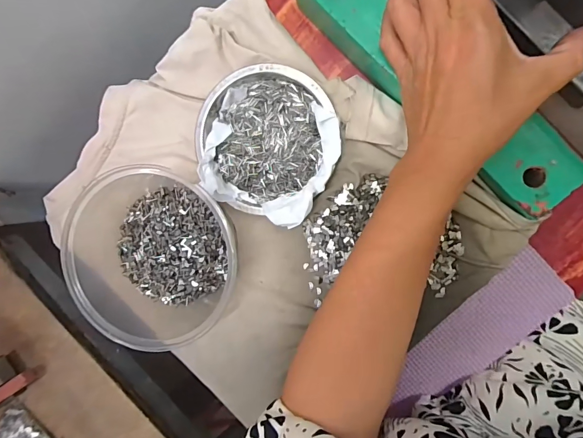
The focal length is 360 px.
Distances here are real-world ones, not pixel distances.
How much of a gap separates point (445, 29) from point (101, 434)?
1.410 ft

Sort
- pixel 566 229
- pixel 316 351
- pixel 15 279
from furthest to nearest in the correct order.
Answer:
pixel 15 279, pixel 566 229, pixel 316 351

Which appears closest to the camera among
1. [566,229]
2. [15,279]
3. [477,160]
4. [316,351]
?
[477,160]

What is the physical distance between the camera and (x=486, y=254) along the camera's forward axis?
307mm

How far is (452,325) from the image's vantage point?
32.4cm

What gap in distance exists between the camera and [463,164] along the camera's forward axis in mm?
212

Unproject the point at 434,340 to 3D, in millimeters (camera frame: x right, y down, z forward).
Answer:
(128, 108, 327)

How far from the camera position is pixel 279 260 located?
13.31 inches

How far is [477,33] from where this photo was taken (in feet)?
0.635

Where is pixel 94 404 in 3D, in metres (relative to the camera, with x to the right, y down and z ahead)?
(-0.184, 0.173, 0.339)

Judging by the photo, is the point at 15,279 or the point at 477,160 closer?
the point at 477,160

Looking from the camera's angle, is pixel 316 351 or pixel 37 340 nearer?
pixel 316 351

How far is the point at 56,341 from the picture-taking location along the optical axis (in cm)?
34.6

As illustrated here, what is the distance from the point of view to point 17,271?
34.9 centimetres

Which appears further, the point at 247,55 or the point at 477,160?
the point at 247,55

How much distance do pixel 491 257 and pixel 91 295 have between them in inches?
13.12

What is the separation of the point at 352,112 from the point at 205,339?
0.247 meters

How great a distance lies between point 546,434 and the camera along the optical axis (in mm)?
241

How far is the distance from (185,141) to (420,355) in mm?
291

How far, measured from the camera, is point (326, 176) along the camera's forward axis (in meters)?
0.297

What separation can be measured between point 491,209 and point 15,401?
0.463m

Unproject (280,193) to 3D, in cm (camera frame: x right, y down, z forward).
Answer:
(-1.0, -2.3, 33.1)

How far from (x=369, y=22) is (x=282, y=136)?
4.43 inches
